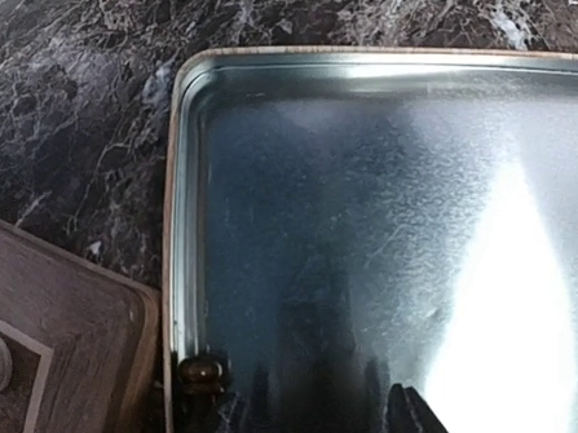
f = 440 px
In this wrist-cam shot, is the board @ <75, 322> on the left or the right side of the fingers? Left, no doubt.
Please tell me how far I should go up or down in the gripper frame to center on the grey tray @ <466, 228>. Move 2.4 cm up.
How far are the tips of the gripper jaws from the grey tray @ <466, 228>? I estimate 6.4 cm.
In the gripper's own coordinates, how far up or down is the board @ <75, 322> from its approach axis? Go 1.6 cm up.
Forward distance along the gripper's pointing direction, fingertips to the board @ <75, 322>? 0.8 cm more.
